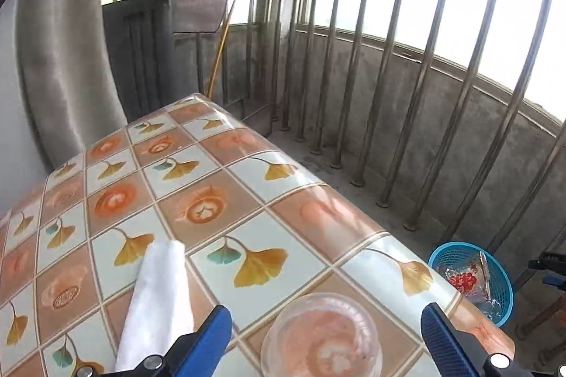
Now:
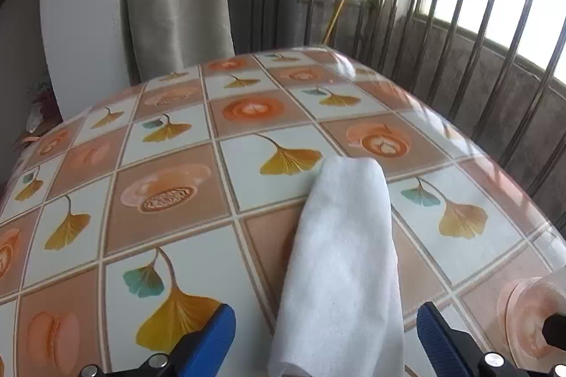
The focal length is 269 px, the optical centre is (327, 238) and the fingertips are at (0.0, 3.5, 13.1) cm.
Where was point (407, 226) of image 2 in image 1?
[207, 288]
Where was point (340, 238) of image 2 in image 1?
[148, 313]
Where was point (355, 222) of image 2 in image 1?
[158, 299]
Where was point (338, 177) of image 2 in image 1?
[152, 263]
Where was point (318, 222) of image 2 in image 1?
[137, 303]
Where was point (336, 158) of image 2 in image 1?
[153, 245]
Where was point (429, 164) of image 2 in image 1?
[239, 218]
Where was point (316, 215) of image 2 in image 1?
[137, 298]
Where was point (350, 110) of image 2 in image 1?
[186, 178]
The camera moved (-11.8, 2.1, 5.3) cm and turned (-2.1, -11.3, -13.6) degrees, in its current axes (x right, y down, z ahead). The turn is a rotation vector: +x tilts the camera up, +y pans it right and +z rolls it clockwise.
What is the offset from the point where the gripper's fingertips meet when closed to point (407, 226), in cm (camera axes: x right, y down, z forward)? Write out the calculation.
Same point in image 1: (207, 288)
Lens distortion: too large to triangulate
Estimated depth ~ 17.3 cm
Right of the camera ~ 5.3 cm
Down from the camera ~ -0.8 cm
From the fingertips = (right, down, depth) - fingertips = (5.3, -0.8, 17.3) - (0.0, 3.5, 13.1) = (5.3, -4.3, 4.2) cm
Is that point where the fingertips would close? no
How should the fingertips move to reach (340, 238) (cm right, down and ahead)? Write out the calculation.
Same point in image 1: (148, 313)
Lens distortion: too large to triangulate
Estimated depth ~ 13.8 cm
Right of the camera = (x - centre x) * depth / focal length = (340 - 327) * 13.8 / 269 = 0.7 cm
Down from the camera = (y - centre y) * depth / focal length = (238 - 238) * 13.8 / 269 = 0.0 cm
From the fingertips = (right, down, depth) - fingertips = (0.7, 0.0, 13.8) - (0.0, 3.5, 13.1) = (0.7, -3.5, 0.7) cm
Is that point where the fingertips would close? no
